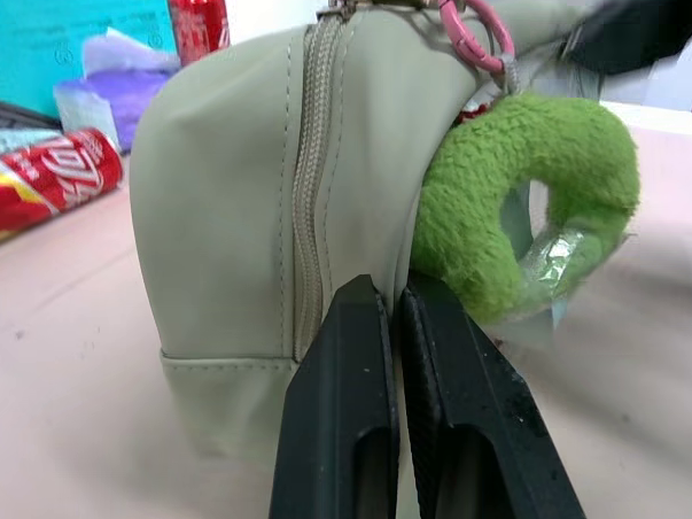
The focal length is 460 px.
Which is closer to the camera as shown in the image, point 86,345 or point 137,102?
point 86,345

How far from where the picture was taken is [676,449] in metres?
0.198

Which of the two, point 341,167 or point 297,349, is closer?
point 341,167

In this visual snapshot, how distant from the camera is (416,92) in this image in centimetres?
9.5

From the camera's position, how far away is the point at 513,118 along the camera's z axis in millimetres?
99

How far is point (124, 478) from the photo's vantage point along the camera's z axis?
18.8 cm

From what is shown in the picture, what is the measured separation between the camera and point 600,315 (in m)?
0.272

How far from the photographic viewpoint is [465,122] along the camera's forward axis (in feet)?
0.326

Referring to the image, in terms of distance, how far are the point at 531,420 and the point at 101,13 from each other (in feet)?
2.008

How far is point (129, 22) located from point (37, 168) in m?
0.286

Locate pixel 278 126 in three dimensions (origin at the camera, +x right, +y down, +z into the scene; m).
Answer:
(-0.015, -0.031, 0.105)

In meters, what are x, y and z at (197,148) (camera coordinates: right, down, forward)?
(-0.035, -0.026, 0.108)

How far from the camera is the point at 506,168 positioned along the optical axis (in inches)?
3.77

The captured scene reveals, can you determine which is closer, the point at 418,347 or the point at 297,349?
the point at 418,347

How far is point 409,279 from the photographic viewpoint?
0.091 meters

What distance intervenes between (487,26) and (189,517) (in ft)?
0.636

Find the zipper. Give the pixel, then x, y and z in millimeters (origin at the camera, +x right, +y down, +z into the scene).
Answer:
(305,172), at (-9, -20, 105)

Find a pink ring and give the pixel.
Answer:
[480,32]

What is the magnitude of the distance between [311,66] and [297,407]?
75 millimetres
